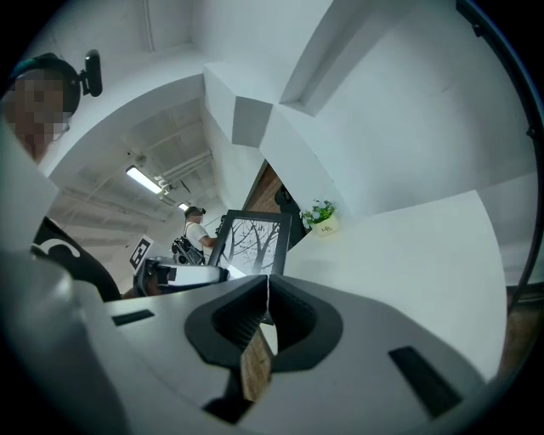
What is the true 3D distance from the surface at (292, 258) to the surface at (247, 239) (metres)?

approx 0.492 m

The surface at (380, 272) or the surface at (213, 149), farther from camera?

The surface at (213, 149) is the farther one.

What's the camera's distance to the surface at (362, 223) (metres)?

The depth is 0.486 m.

